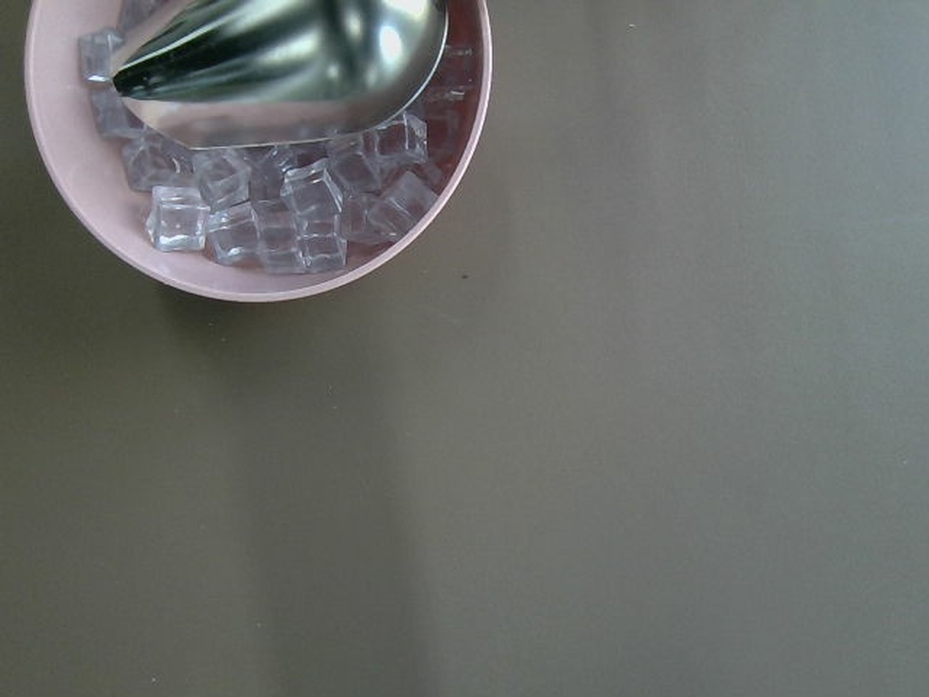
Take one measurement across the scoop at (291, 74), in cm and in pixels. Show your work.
Actual span ≈ 14.4 cm
Endpoints: (112, 74), (431, 74)
Apparent span = 431 - 112 = 319 px
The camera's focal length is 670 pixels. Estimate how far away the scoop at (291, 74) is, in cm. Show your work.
Depth = focal length · actual span / apparent span = 670 · 14.4 / 319 = 30.2 cm
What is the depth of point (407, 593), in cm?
38.4
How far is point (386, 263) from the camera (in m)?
0.378
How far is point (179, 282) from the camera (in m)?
0.285
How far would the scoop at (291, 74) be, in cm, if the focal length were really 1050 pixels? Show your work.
Depth = focal length · actual span / apparent span = 1050 · 14.4 / 319 = 47.4 cm
